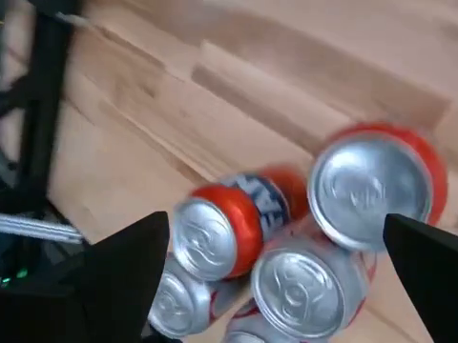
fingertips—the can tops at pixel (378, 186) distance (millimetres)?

Something like 52 millimetres.

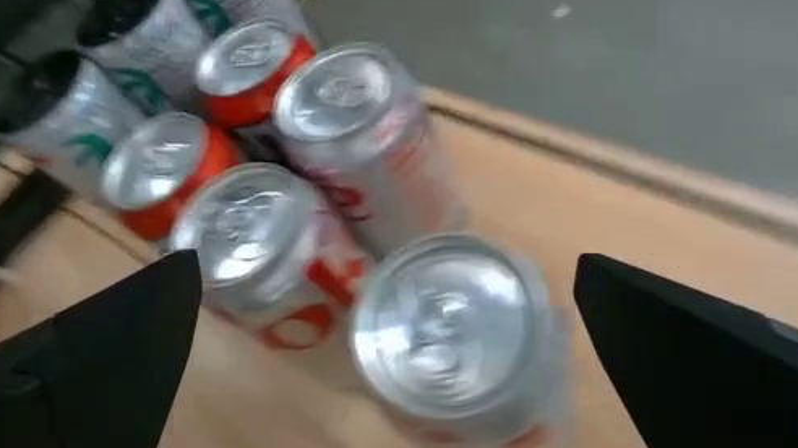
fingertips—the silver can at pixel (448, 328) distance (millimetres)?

Something like 50 millimetres.

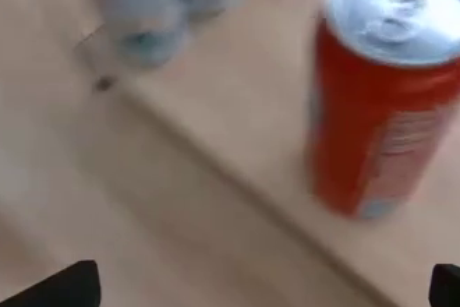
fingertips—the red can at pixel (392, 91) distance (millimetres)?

Something like 88 millimetres.

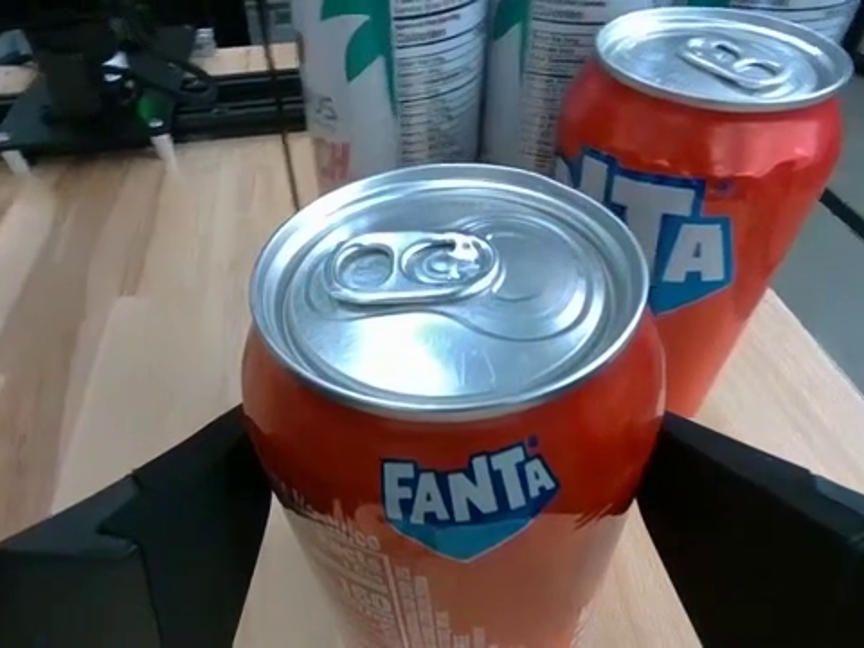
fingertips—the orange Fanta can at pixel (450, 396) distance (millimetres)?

Something like 43 millimetres.

